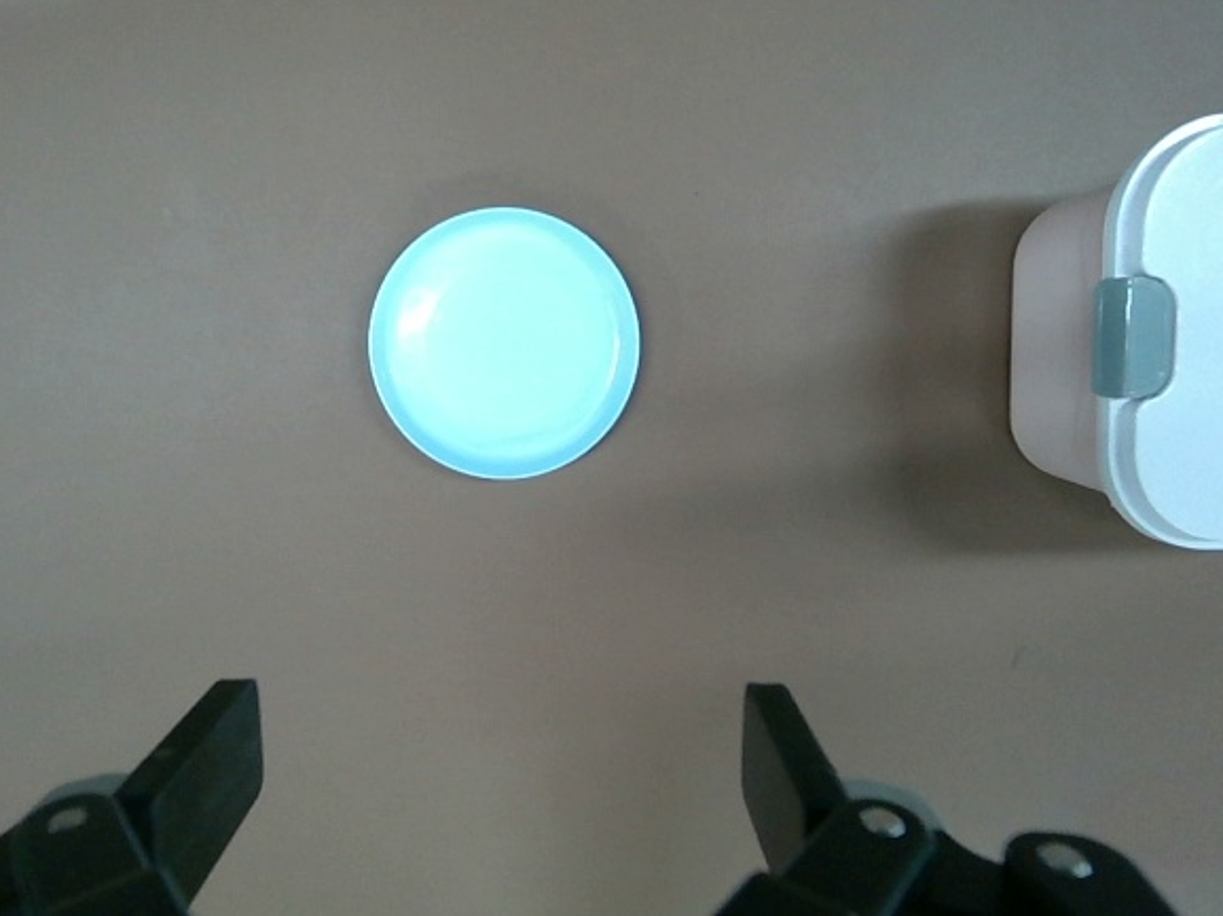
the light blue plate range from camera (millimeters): 573
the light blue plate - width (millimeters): 185
